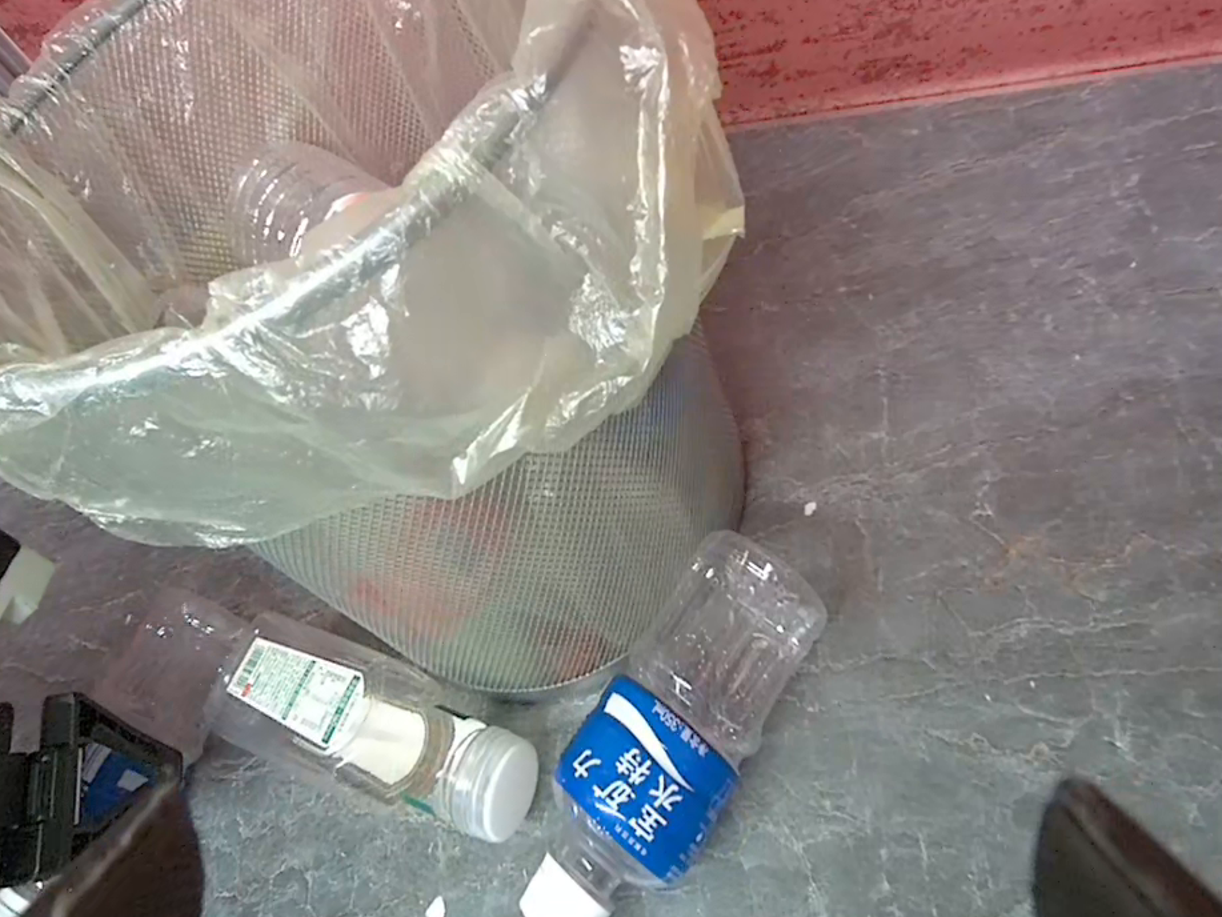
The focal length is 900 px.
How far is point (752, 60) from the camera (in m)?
0.629
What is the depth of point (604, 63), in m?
0.231
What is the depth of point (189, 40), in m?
0.403
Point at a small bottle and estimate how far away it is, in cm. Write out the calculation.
Location: (661, 745)
Endpoints: (595, 711), (732, 791)
Size in the image = sqrt((732 - 595)**2 + (791 - 711)**2) = 159 px
Physical size ~ 5.9 cm
Depth = focal length * physical size / size in the image = 900 * 5.9 / 159 = 33.4 cm
